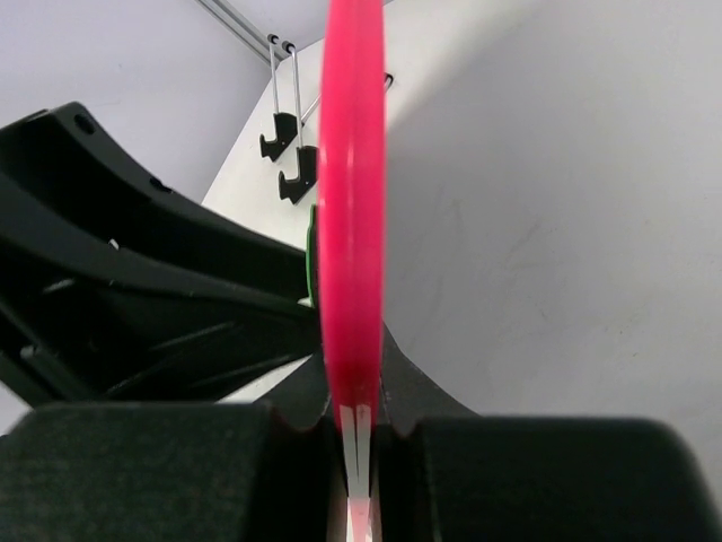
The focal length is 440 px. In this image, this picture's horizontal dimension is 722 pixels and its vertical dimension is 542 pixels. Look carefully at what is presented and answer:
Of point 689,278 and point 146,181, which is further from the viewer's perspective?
point 689,278

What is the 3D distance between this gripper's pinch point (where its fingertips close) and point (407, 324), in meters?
0.16

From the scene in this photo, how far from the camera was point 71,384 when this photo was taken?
135mm

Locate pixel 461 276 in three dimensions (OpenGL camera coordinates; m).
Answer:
(0.066, 0.001, -0.293)

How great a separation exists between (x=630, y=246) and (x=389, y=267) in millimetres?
172

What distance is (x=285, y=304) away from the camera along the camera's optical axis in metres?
0.15

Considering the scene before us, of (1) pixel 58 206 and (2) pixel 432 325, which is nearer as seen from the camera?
(1) pixel 58 206

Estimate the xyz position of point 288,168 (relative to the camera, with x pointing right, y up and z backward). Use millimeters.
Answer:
(-99, 144, -586)

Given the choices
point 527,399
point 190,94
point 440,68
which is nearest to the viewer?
point 527,399

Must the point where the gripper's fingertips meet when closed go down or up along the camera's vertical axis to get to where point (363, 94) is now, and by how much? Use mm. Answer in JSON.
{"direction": "up", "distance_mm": 43}

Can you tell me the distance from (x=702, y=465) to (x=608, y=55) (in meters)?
0.25

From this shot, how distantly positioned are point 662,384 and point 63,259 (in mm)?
227

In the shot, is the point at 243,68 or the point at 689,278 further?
the point at 243,68

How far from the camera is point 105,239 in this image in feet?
0.56

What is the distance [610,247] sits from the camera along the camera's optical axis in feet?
0.75

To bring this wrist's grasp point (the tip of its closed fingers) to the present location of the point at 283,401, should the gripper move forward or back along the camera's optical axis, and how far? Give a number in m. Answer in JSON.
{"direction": "back", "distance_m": 0.070}

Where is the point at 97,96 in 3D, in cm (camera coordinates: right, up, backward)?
(-44.6, 30.4, -73.4)

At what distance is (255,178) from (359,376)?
2.089ft

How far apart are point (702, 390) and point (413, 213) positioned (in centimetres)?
22.7

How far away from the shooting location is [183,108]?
81.8 centimetres

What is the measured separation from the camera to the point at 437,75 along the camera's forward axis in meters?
0.43

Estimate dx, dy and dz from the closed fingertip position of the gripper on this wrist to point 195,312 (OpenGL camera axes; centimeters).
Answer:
(-5.3, 0.6, 0.7)

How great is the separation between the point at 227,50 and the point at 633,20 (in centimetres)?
76.7

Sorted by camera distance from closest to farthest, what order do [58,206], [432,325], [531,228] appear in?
[58,206], [531,228], [432,325]

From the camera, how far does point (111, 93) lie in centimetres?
74.5

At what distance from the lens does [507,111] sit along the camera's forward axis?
33.3cm

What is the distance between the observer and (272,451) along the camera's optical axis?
0.04 meters
